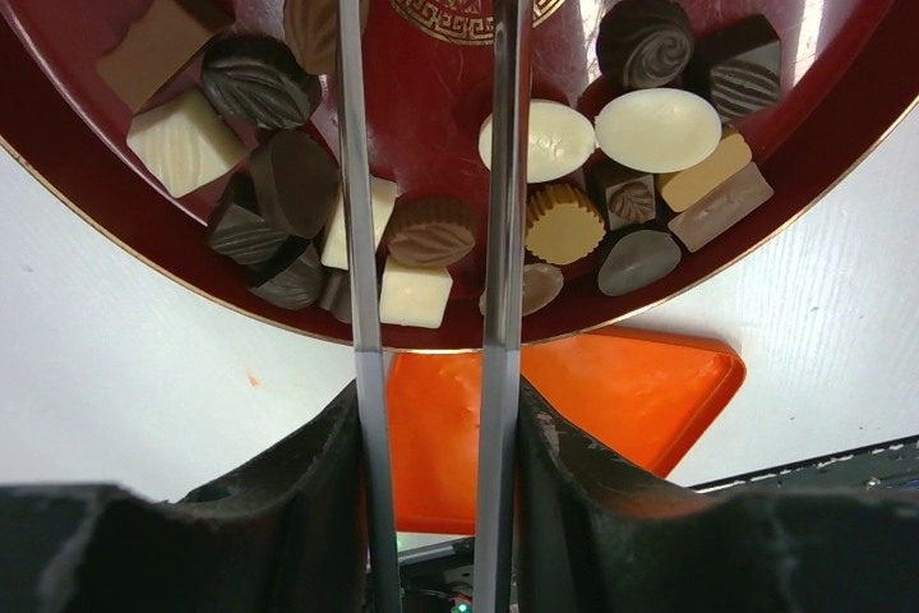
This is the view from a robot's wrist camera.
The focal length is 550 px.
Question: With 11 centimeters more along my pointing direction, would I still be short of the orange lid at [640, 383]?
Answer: nope

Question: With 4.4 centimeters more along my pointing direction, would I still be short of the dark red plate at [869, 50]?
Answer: yep

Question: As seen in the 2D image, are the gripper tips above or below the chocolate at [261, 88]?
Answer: The gripper tips appear below the chocolate at [261, 88] in the 2D image.

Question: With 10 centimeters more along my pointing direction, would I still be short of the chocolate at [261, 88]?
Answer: nope

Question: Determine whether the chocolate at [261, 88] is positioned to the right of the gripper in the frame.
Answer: nope

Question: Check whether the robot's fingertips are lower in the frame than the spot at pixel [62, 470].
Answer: Nope.

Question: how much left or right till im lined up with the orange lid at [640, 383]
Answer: Probably 10.4 centimeters right.

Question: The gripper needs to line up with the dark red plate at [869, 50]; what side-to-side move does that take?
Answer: I'd say 14.6 centimeters right.

